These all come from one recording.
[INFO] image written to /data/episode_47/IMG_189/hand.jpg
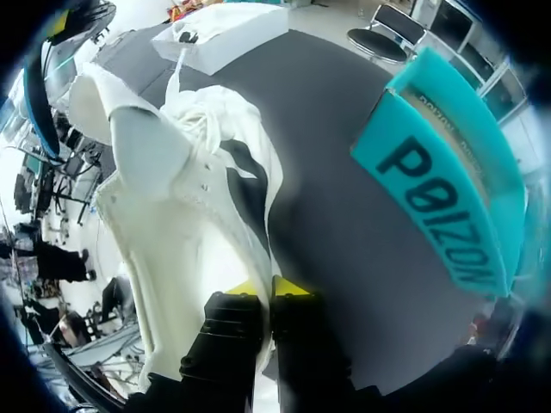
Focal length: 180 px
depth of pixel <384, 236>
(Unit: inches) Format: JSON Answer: {"estimate_in": 9.7}
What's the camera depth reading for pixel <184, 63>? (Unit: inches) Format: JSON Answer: {"estimate_in": 14.2}
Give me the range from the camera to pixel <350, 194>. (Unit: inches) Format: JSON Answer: {"estimate_in": 10.4}
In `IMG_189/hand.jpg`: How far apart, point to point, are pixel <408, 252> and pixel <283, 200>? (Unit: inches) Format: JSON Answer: {"estimate_in": 9.2}
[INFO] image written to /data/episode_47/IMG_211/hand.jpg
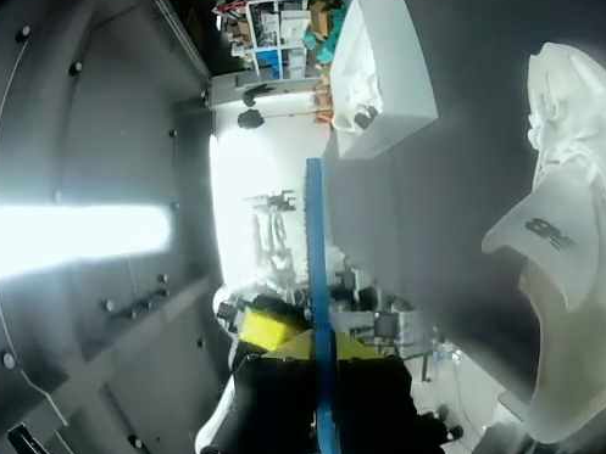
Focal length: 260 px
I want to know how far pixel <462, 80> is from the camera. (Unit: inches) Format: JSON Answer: {"estimate_in": 10.3}
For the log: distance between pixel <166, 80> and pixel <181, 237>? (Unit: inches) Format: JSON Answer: {"estimate_in": 102.4}
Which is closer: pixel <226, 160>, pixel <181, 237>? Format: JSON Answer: {"estimate": "pixel <181, 237>"}
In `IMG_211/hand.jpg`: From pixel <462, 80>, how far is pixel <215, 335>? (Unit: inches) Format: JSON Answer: {"estimate_in": 202.8}
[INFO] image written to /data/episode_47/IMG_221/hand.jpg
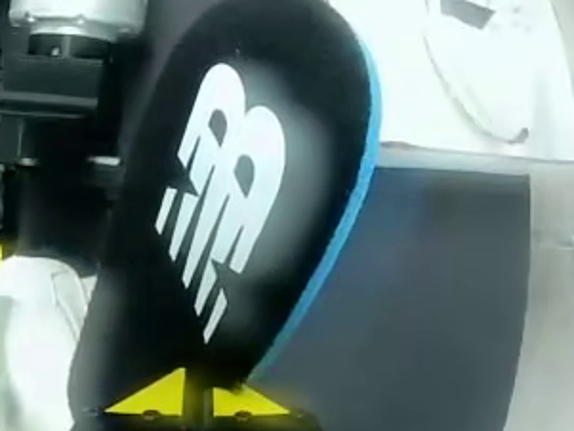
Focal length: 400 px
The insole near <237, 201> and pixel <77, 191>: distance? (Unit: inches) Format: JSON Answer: {"estimate_in": 9.8}
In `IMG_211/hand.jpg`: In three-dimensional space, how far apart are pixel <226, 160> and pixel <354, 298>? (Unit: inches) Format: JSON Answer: {"estimate_in": 137.0}
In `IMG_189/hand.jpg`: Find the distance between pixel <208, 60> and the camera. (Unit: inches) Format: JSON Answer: {"estimate_in": 11.7}
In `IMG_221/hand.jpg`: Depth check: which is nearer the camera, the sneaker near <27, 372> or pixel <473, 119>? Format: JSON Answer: {"estimate": "sneaker near <27, 372>"}
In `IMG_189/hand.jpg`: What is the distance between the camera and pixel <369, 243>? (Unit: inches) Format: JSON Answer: {"estimate_in": 9.8}
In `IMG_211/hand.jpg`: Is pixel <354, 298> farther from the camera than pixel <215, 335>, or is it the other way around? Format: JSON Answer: {"estimate": "pixel <215, 335>"}
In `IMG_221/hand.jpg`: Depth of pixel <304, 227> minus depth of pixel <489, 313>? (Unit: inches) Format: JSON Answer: {"estimate_in": -12.6}
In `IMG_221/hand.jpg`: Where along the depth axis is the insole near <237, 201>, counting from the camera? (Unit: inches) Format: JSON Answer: {"estimate_in": 4.1}
